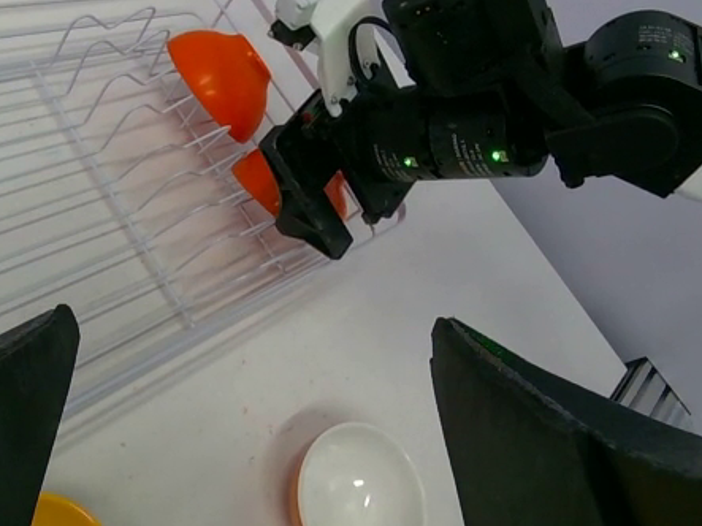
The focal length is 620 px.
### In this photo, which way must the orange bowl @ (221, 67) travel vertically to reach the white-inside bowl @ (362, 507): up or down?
Down

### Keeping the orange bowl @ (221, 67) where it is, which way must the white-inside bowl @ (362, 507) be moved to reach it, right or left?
Left

